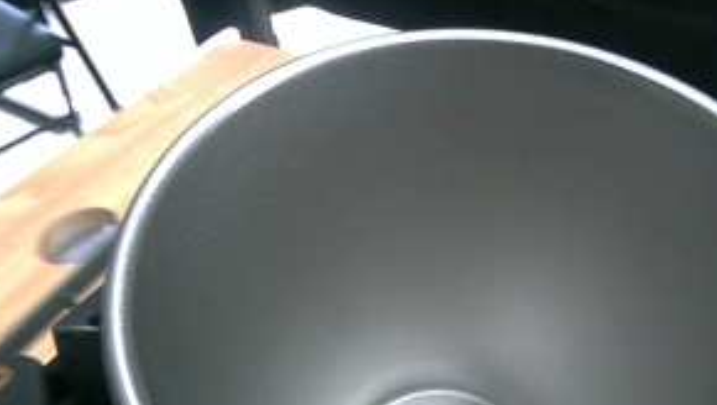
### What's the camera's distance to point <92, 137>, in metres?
0.44 meters

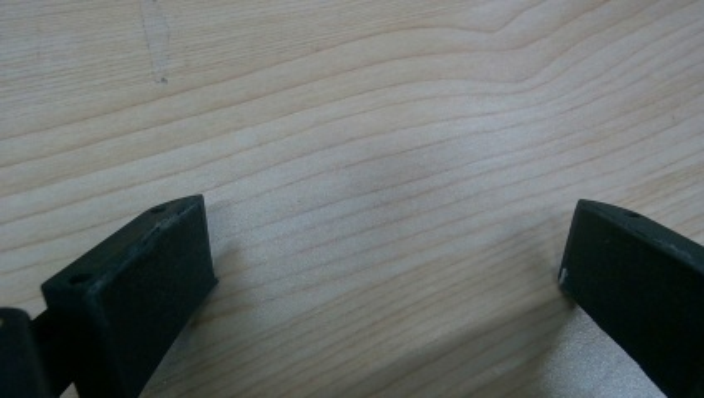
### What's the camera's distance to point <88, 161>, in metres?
0.11 meters

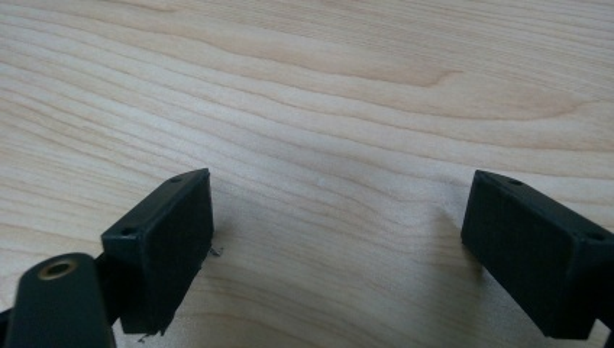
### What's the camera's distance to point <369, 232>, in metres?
0.10 meters

